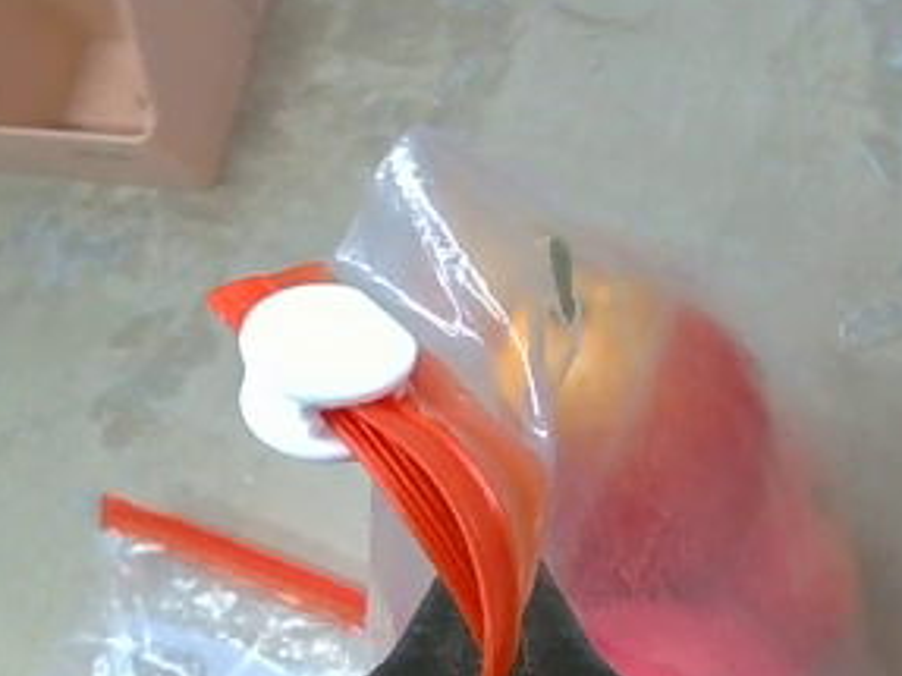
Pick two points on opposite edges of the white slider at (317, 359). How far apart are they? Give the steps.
True span: about 1.6 cm
Endpoints: (258, 434), (368, 297)
Span in the image = sqrt((368 - 258)^2 + (434 - 297)^2) = 176 px
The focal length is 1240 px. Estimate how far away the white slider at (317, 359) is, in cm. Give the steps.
Depth = focal length * true span / span in the image = 1240 * 1.6 / 176 = 11.3 cm
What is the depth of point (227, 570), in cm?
42.3
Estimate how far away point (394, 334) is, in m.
0.11
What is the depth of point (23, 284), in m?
0.49
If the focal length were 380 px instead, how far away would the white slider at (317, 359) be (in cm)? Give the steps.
Depth = focal length * true span / span in the image = 380 * 1.6 / 176 = 3.5 cm
